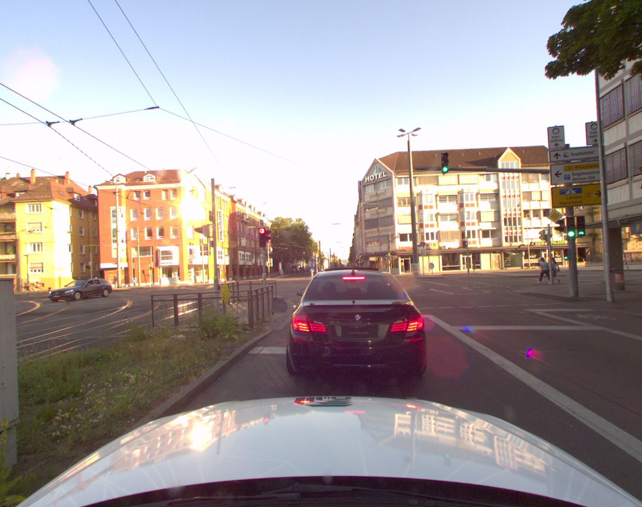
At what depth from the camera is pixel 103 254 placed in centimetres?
5728

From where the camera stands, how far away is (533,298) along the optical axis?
552 inches

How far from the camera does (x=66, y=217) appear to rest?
60.4 m

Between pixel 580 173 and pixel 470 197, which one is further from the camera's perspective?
pixel 470 197

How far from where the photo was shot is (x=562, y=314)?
32.2 feet

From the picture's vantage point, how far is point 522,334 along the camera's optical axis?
717cm

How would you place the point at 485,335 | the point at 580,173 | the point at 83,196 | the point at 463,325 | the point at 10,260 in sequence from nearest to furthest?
the point at 485,335 → the point at 463,325 → the point at 580,173 → the point at 10,260 → the point at 83,196

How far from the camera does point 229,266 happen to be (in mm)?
71431

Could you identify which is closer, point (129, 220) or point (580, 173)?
point (580, 173)

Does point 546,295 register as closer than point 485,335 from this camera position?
No

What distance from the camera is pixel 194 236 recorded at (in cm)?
5985

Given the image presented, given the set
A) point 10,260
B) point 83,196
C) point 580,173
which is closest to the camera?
point 580,173

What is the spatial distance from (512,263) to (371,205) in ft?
86.4

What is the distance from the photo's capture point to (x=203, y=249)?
190ft

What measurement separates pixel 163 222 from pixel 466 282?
50.3 meters

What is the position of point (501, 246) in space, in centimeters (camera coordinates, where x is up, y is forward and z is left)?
(104, 5598, -2883)

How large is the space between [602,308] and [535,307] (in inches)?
68.7

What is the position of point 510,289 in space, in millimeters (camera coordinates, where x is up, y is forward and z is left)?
(-1885, 18224, -9904)

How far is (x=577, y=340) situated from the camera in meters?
6.49

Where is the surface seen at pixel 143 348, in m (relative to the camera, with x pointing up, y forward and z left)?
(-1.78, 6.55, 3.37)

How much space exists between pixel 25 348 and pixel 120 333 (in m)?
7.18

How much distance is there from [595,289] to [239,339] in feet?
52.4

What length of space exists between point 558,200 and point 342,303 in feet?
45.7
